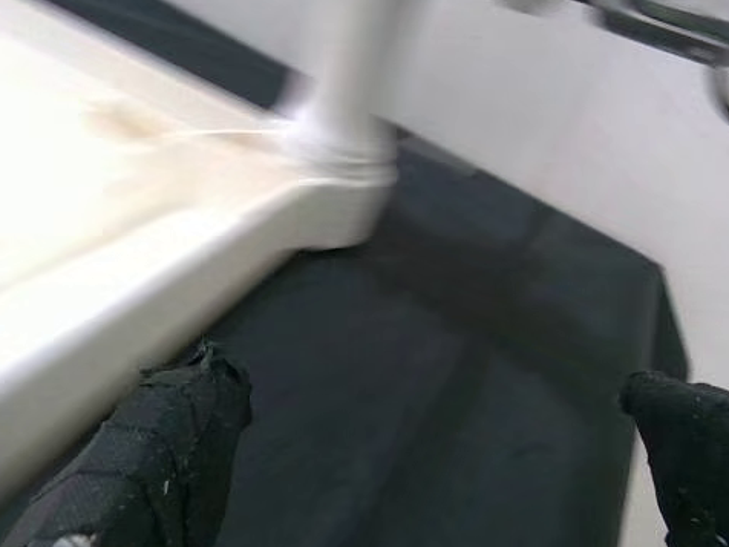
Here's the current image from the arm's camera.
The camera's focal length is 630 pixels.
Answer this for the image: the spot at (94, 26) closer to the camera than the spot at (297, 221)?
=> No
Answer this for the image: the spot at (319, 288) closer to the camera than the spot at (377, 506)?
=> No
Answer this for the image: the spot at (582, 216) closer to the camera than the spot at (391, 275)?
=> No
